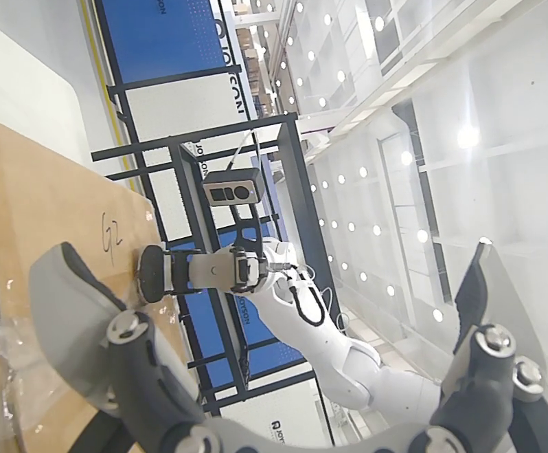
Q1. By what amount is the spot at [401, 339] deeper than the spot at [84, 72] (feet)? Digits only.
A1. 10.9

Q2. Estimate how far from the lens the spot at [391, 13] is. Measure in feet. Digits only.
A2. 14.2

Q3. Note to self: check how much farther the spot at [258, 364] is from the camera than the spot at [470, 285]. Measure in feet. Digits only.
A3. 9.6

